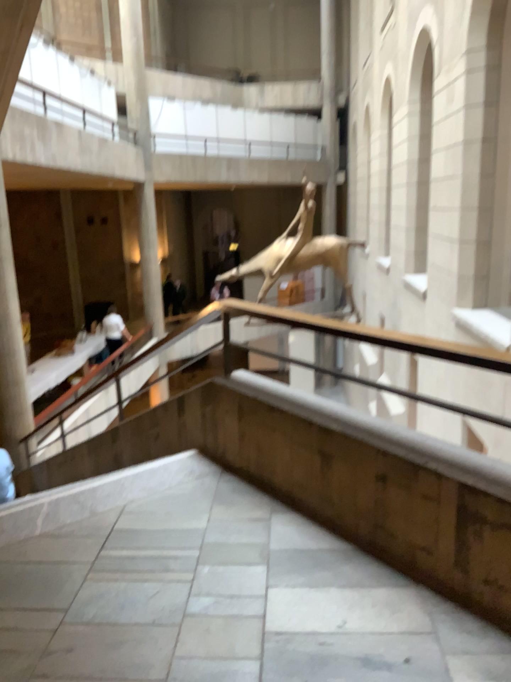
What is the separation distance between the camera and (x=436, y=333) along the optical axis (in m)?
2.16

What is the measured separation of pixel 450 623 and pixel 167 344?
255cm

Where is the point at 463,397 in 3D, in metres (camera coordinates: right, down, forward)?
(0.79, 0.24, 2.16)

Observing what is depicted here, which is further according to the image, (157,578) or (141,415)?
(141,415)

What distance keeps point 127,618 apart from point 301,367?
4.64 feet

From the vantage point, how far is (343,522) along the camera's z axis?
2586 millimetres

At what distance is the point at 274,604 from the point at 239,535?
46 cm

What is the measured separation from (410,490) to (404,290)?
81cm

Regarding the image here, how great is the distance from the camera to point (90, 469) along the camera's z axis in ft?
10.5

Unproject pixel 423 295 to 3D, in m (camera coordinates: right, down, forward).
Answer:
(0.66, -0.15, 2.24)

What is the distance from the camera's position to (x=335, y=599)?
210 centimetres

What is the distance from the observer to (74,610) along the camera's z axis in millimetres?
2115

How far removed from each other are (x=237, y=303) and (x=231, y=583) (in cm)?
155

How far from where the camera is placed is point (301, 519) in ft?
8.68

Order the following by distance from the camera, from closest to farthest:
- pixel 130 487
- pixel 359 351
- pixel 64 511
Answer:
pixel 359 351, pixel 64 511, pixel 130 487

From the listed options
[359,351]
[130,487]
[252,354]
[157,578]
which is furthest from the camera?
[252,354]

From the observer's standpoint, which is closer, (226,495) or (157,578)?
(157,578)

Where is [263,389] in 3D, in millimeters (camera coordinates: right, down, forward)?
(48, 294, 3029)

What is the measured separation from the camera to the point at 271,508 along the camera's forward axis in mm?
2758

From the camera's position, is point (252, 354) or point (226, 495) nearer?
point (226, 495)

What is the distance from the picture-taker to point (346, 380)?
2658 millimetres

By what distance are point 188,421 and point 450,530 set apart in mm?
2003

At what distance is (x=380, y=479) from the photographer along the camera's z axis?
95.0 inches
